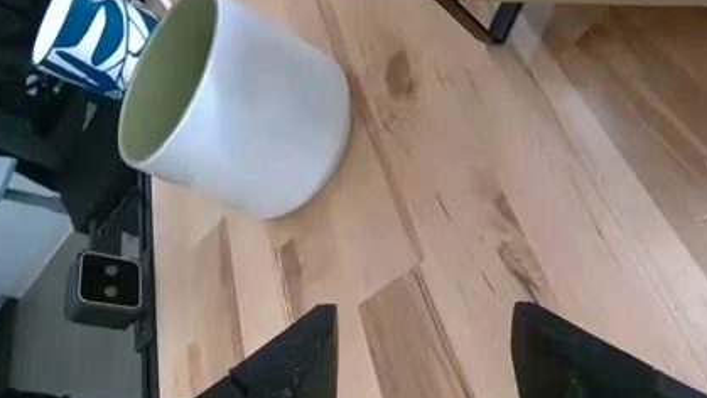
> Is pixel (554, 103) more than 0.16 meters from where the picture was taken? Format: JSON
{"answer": true}
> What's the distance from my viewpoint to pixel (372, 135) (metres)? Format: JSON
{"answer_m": 0.290}
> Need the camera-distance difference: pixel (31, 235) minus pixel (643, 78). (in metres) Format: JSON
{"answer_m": 2.875}
